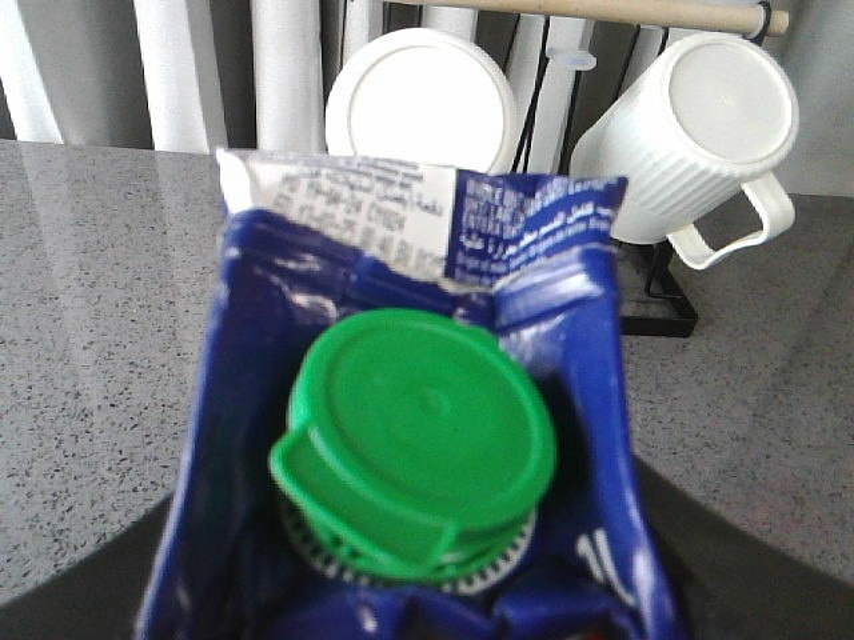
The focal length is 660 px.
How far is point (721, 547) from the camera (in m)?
0.071
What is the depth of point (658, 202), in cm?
33.8
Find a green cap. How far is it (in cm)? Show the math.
Position in the image: (414, 459)
Edge pixels: (289, 405), (543, 492)
Size in pixels = √((543 − 289)² + (492 − 405)²) = 268 px
True size ≈ 2.9 cm
Distance from the camera = focal length × true size / size in pixels = 660 × 2.9 / 268 = 7.1 cm
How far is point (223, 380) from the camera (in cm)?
7.2
